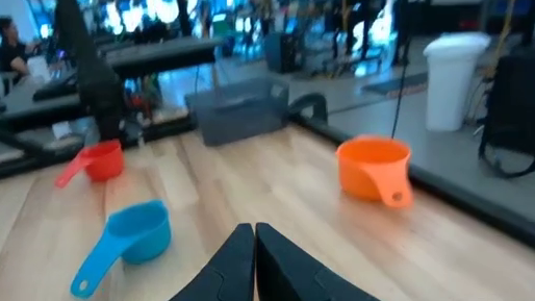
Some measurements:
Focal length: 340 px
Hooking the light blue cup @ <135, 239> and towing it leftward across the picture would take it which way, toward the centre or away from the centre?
away from the centre
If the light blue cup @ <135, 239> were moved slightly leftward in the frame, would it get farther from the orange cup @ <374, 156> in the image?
yes
